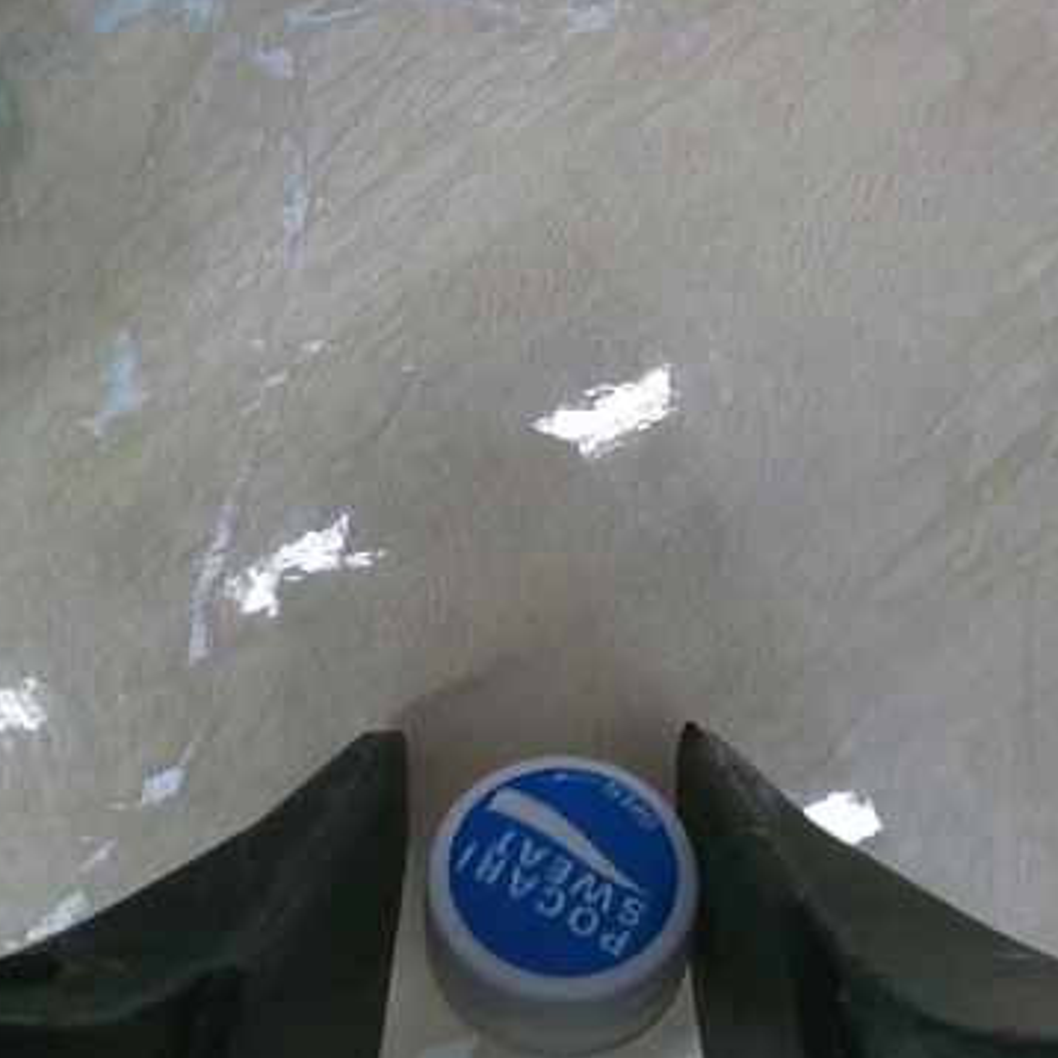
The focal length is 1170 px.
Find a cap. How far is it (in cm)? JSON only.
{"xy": [562, 873], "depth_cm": 12.7}
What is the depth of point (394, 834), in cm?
13.1
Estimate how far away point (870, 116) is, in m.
0.150
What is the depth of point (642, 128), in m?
0.148
